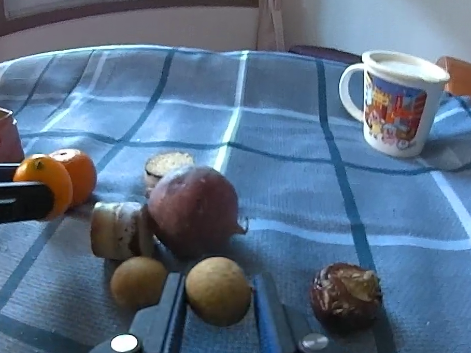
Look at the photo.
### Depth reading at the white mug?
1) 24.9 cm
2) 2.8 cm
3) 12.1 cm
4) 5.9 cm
1)

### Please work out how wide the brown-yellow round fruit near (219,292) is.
2.2 cm

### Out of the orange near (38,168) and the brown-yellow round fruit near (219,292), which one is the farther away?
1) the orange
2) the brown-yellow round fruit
1)

